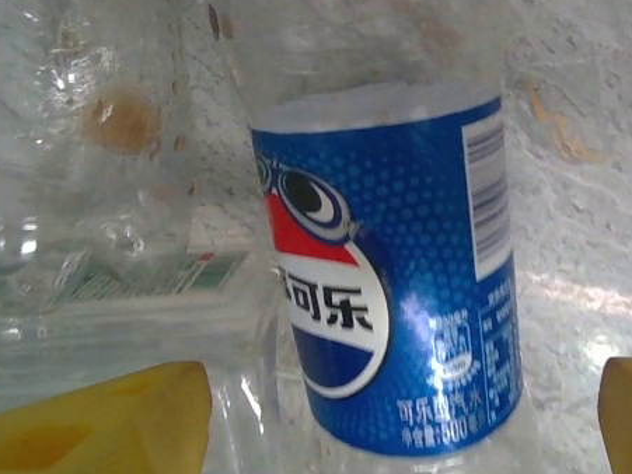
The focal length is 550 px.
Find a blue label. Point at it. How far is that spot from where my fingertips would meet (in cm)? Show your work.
Where the fingertips would meet: at (401, 391), depth ~ 9.3 cm
Blue label: at (391, 219), depth ~ 10.7 cm
Forward = object depth - fingertip depth = 10.7 - 9.3 = 1.4 cm
Right of the fingertips ~ -0.2 cm
Down from the fingertips ~ -2.8 cm
Straight-line distance = sqrt(forward**2 + right**2 + down**2) = sqrt(1.4**2 + (-0.2)**2 + (-2.8)**2) = 3.1 cm
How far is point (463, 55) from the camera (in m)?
0.157
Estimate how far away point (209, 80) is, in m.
0.157
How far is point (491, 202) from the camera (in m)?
0.115
